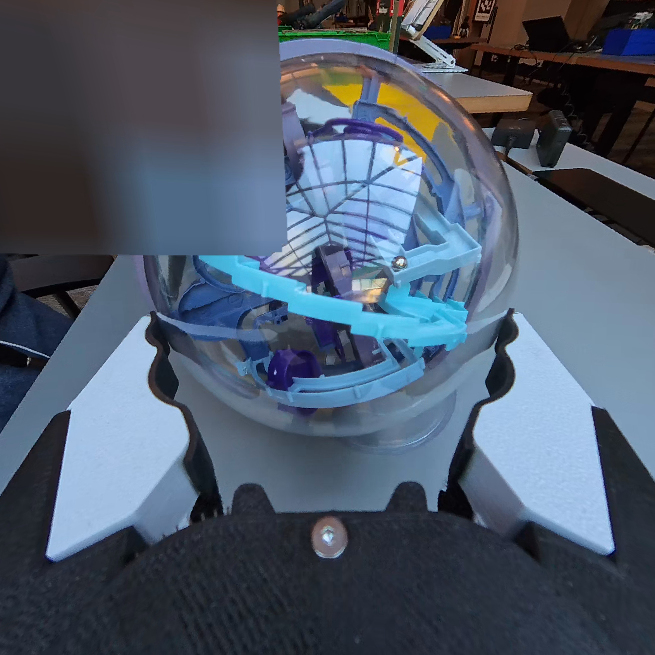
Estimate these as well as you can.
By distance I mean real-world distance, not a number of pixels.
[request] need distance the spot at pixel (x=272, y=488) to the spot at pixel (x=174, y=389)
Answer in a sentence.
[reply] I get 10.4 cm.
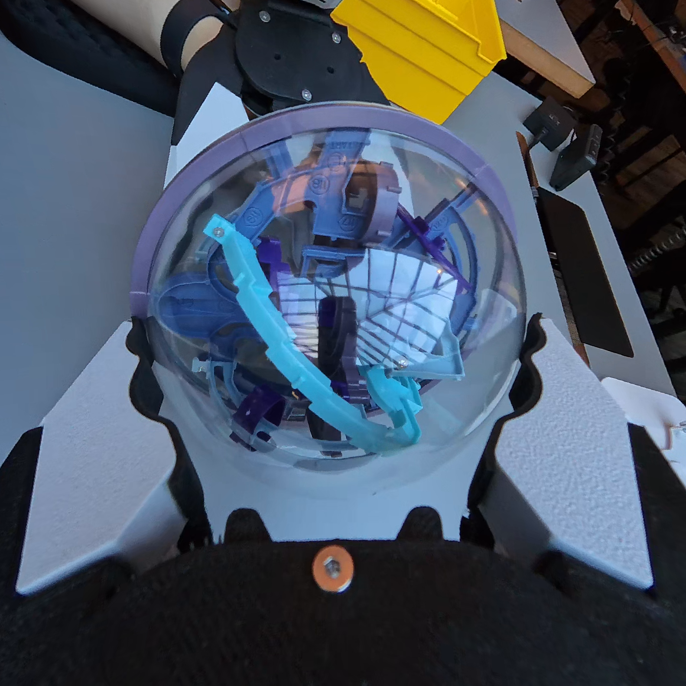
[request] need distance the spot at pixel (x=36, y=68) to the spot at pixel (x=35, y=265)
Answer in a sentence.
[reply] I get 17.0 cm.
